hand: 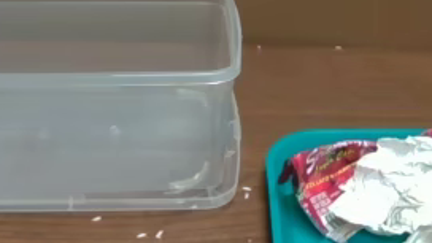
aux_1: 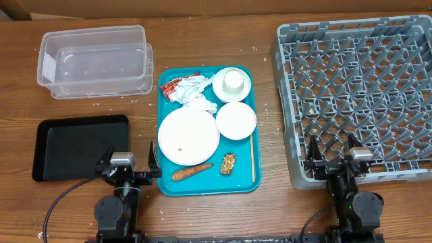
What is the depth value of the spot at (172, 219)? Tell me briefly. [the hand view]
Maybe 0.355 m.

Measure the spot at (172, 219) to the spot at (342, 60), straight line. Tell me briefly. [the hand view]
The distance is about 0.308 m.

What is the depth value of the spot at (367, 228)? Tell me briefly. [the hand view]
The spot at (367, 228) sits about 0.318 m away.

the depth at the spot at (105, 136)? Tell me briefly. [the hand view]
Looks like 0.337 m.

